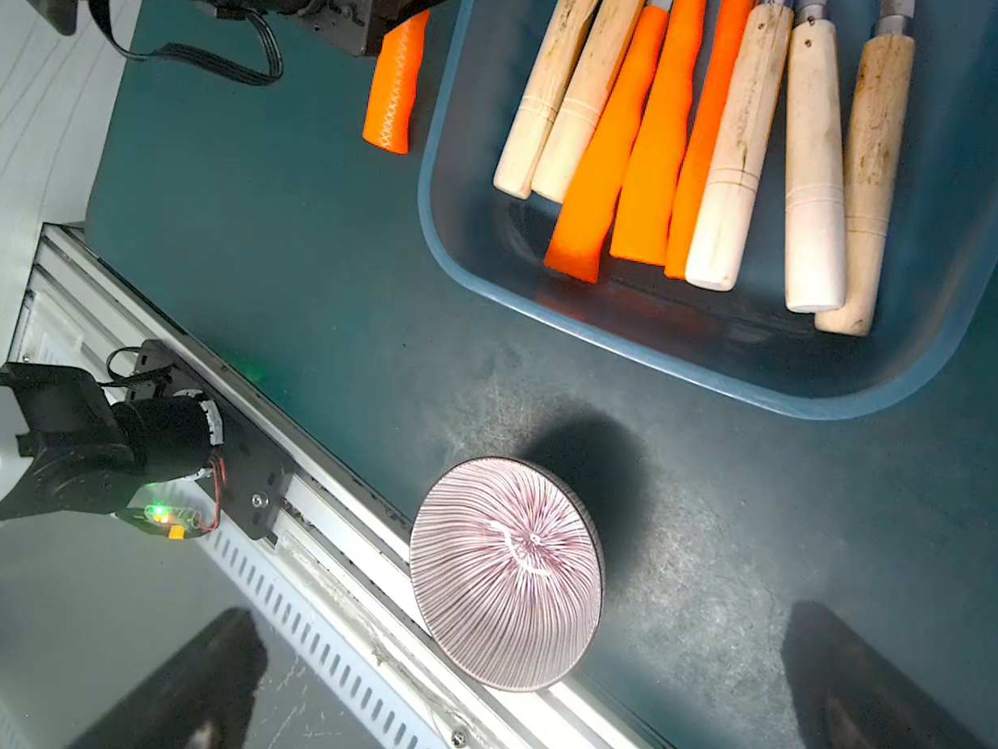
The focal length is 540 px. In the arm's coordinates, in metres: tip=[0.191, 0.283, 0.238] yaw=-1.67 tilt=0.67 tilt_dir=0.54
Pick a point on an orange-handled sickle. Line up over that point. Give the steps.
Orange-handled sickle: pixel (587, 214)
Going straight down, the gripper lands at: (685, 457)
Error right in the image ≈ -0.047 m
Error up in the image ≈ 0.126 m
Image right, in the arm's axes = (cos(yaw), sin(yaw)) = (cos(-1.67), sin(-1.67)) = (-0.099, -0.995)
Image up, in the arm's axes = (-sin(yaw), cos(yaw)) = (0.995, -0.099)
Move = error right × image right + error up × image up = -0.047 × (-0.099, -0.995) + 0.126 × (0.995, -0.099) = (0.130, 0.034) m
Target = tip + move = (0.191, 0.283) + (0.130, 0.034) = (0.321, 0.317) m
Distance to move = √(0.130² + 0.034²) = 0.134 m
Lined up to begin with (within 0.02 m)? 0.134 ≥ 0.02, so no
